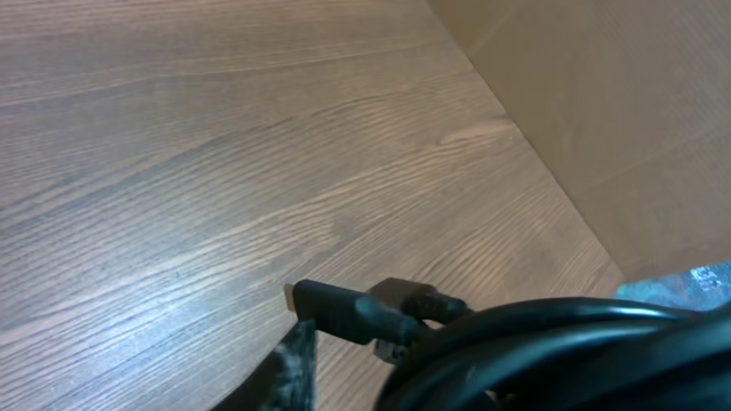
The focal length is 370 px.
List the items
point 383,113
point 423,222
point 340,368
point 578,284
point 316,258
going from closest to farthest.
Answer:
point 340,368 → point 316,258 → point 423,222 → point 383,113 → point 578,284

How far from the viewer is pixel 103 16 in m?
0.467

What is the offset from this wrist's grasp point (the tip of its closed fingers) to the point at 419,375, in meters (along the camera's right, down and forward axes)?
(0.012, 0.002, -0.017)

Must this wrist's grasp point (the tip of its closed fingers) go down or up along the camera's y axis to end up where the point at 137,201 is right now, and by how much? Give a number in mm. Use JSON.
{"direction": "up", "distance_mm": 38}

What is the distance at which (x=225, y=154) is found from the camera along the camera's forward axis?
46.6cm

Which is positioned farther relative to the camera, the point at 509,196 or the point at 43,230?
the point at 509,196

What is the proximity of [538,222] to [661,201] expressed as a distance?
216 mm

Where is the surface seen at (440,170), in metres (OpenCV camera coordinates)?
(0.127, -0.061, 0.641)

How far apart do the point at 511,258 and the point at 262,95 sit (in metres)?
0.479

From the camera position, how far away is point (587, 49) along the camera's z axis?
66.8 centimetres

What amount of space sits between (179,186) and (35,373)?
0.685ft

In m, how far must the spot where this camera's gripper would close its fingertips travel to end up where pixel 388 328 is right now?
0.009

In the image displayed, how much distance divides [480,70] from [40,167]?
2.595ft

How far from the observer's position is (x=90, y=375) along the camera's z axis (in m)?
0.320

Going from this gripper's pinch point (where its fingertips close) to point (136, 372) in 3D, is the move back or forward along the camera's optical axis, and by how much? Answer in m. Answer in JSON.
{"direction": "forward", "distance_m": 0.240}

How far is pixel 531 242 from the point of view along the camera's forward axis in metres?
0.675

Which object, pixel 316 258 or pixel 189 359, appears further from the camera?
pixel 316 258

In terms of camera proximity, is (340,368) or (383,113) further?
(383,113)

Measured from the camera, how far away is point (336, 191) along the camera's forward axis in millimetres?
522

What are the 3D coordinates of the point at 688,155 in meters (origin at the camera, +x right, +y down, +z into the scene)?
(0.542, -0.084, 0.619)

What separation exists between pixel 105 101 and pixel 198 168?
126mm

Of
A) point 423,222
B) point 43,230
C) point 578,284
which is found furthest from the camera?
point 578,284

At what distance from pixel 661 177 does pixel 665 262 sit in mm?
171

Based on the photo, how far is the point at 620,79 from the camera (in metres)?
0.649

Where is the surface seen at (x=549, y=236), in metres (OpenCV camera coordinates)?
(0.350, 0.059, 0.707)

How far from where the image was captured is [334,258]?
0.477 metres

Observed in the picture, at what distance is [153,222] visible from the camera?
0.395 meters
